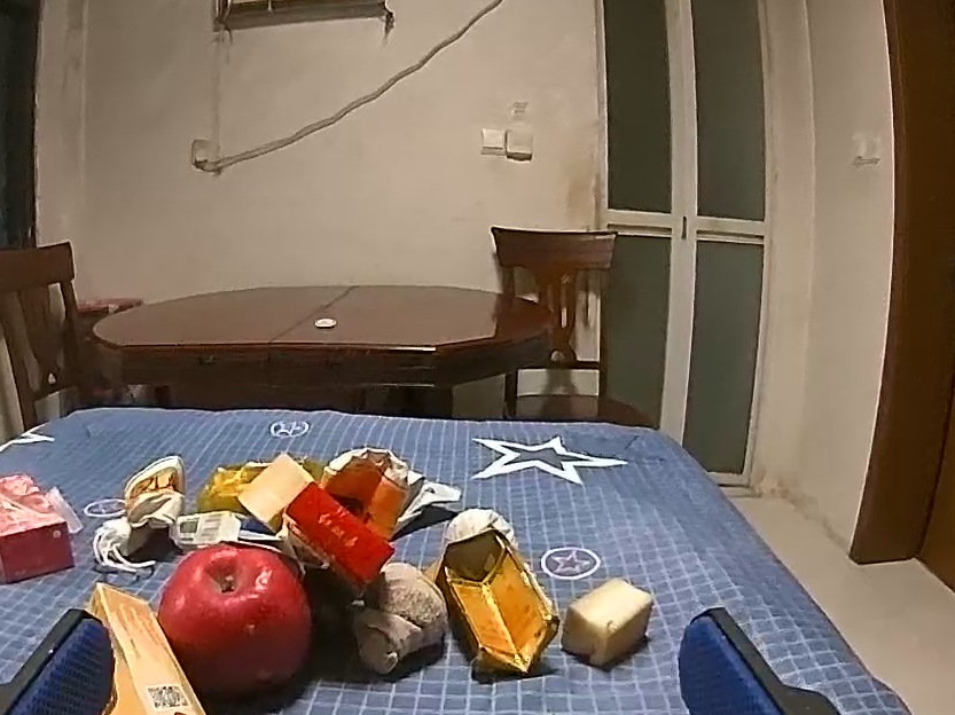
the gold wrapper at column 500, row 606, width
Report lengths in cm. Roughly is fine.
The span of the gold wrapper at column 500, row 606 from edge to edge is 5cm.
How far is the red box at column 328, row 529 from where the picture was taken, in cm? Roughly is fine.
From where the picture was taken, the red box at column 328, row 529 is about 32cm away.
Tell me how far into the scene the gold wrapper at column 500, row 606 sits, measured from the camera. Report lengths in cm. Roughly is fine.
The gold wrapper at column 500, row 606 appears at a camera distance of 36cm.
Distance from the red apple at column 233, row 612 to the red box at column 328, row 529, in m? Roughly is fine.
The actual distance between the red box at column 328, row 529 and the red apple at column 233, row 612 is close to 0.06m.
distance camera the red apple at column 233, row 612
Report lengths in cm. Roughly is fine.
In this image, the depth of the red apple at column 233, row 612 is roughly 29cm.
